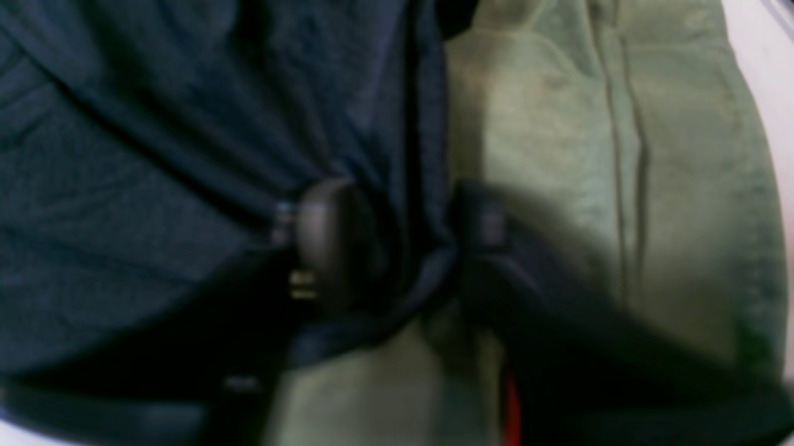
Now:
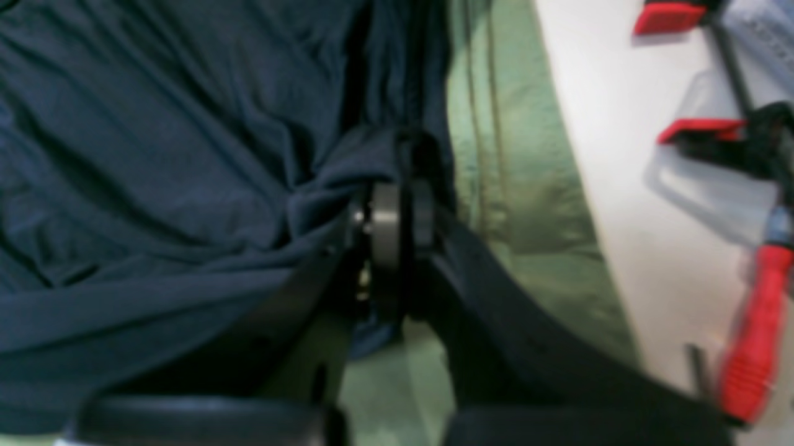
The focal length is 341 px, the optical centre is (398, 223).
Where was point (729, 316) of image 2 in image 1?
out of view
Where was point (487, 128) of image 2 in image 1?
out of view
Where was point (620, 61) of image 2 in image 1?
out of view
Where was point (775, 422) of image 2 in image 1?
out of view
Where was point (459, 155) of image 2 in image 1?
out of view
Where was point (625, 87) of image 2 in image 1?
out of view
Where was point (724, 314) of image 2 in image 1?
out of view
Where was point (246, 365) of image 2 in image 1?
on the gripper
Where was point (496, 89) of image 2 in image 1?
out of view
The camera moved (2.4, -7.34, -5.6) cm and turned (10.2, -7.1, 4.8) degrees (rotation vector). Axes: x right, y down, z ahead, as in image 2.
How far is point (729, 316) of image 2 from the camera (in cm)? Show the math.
Match in image 1: out of view, so can't triangulate
Depth ≈ 17.3 cm
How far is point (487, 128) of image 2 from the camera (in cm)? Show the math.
Match in image 1: out of view, so can't triangulate
Depth ≈ 19.9 cm
